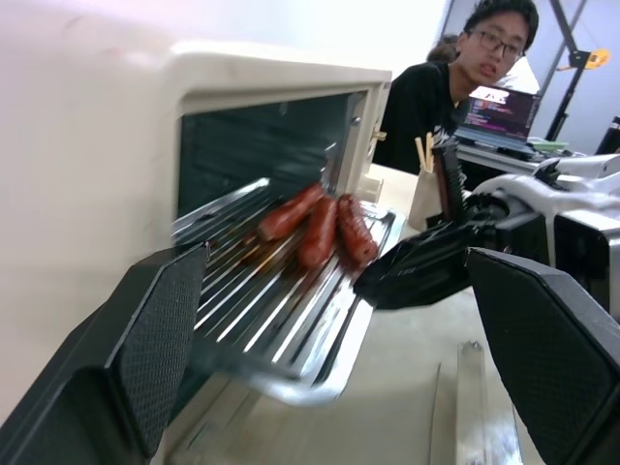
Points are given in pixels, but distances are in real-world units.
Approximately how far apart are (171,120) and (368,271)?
0.13 metres

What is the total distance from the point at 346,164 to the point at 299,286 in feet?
0.62

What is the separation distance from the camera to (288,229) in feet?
0.99

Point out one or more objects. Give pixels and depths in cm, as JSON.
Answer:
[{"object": "sausage tray", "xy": [292, 292], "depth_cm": 23.8}]

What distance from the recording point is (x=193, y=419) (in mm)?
209

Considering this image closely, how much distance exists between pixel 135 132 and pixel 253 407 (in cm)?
18.2

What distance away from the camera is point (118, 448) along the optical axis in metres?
0.06

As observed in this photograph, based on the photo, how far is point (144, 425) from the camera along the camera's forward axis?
65 millimetres

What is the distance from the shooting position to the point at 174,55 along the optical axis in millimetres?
100

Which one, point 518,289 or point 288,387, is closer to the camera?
point 518,289

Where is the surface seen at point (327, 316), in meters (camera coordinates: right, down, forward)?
(0.010, 0.046, 0.215)

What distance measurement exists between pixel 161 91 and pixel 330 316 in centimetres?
15.2

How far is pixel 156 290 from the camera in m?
0.07

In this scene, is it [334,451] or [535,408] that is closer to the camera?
[535,408]

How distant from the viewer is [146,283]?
70mm

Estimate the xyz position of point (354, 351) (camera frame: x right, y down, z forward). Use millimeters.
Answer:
(22, 58, 189)

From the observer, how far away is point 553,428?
0.219 ft

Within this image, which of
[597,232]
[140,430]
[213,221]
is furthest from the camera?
[213,221]
